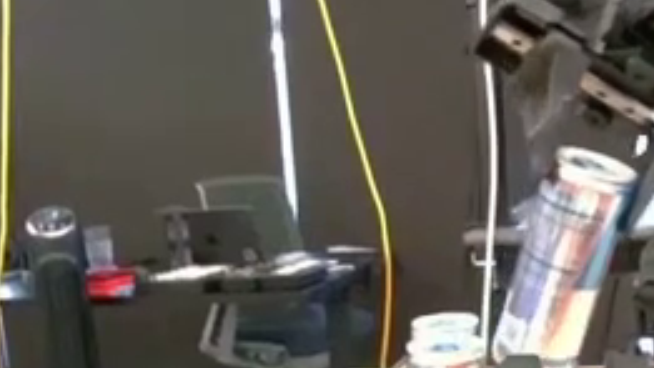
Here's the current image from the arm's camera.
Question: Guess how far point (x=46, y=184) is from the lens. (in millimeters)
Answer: approximately 3655 mm

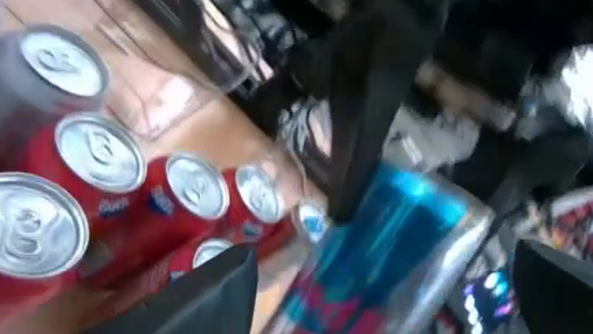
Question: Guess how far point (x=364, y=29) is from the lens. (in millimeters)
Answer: approximately 168 mm

